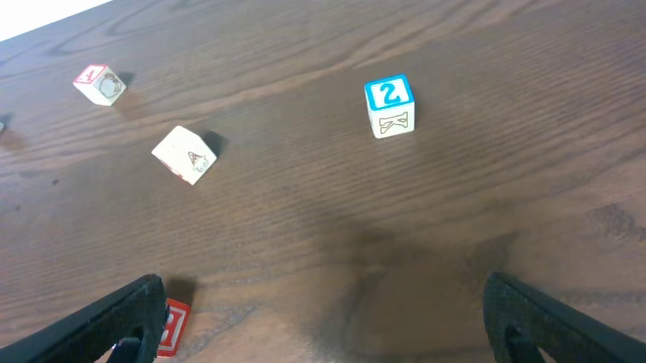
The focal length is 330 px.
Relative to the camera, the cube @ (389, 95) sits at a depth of 22.4cm.
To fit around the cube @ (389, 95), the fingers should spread 3.0cm.
